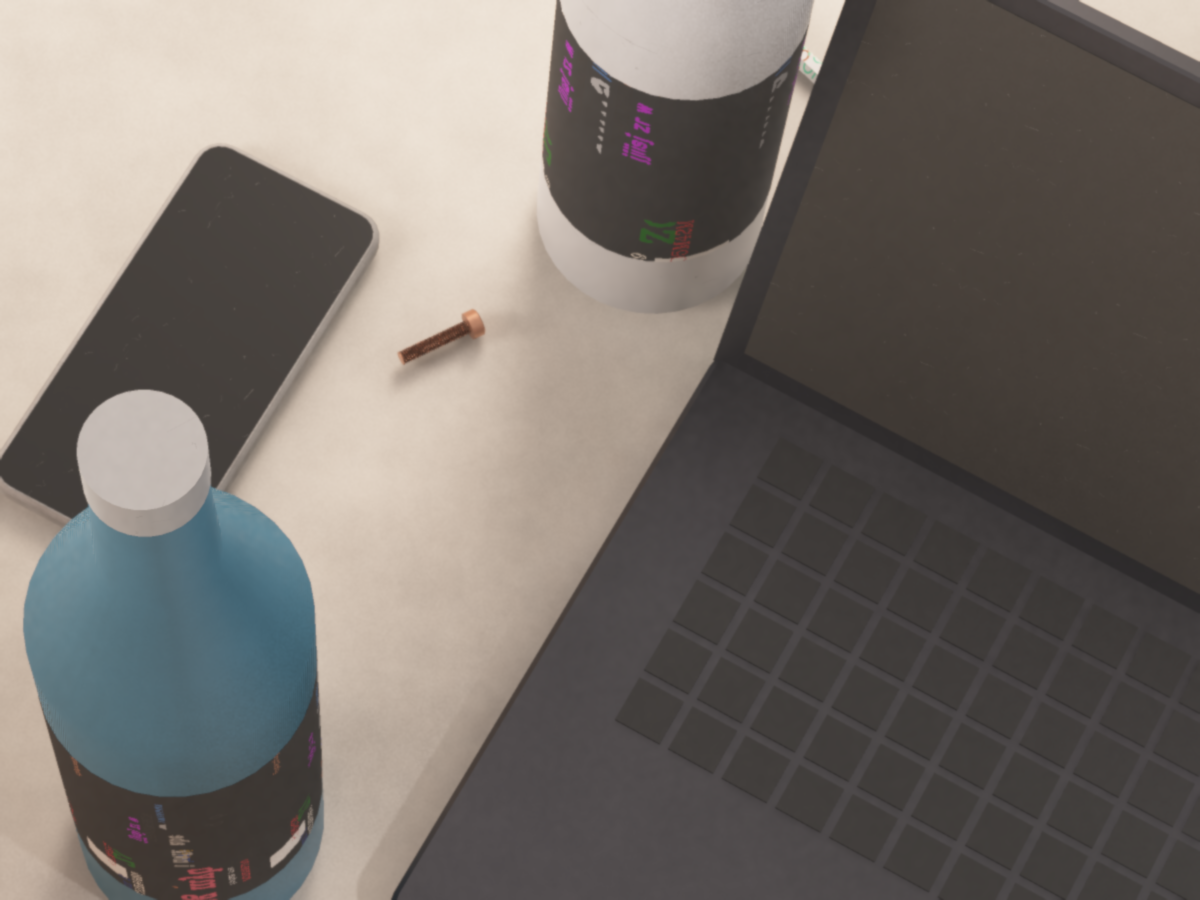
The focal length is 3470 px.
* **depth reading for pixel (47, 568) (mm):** 894
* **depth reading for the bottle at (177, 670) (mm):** 870
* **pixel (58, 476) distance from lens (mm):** 1109
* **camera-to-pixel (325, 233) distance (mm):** 1148
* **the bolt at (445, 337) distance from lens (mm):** 1138
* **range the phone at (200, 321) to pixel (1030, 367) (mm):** 271
